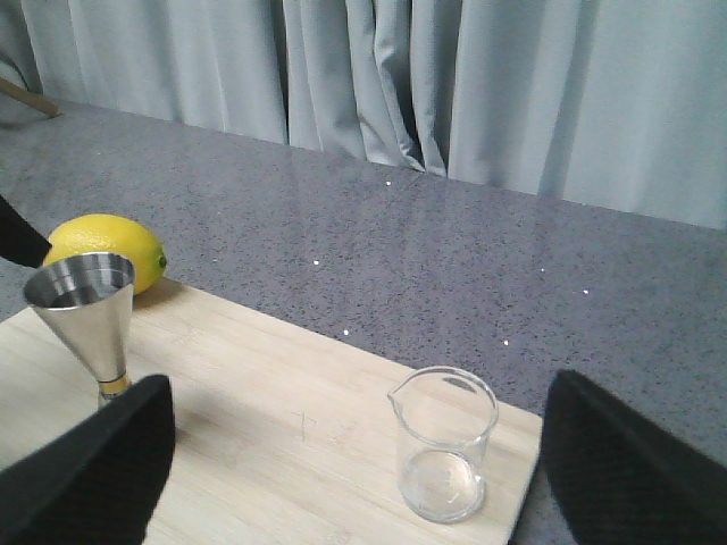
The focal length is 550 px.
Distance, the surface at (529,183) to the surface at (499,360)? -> Approx. 11.9 inches.
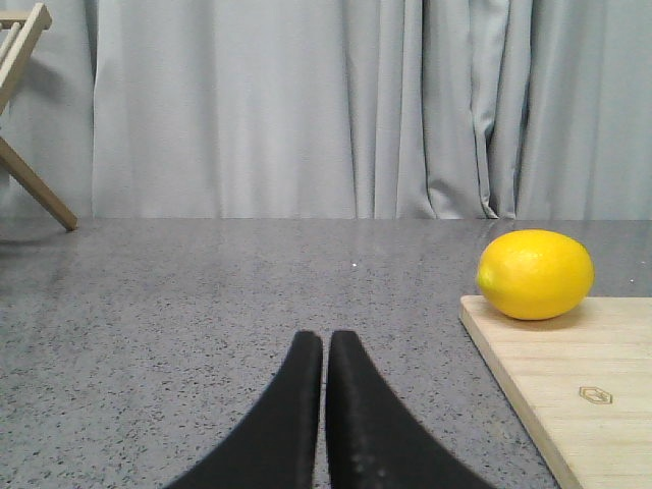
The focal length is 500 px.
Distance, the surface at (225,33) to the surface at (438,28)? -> Approx. 11.1 inches.
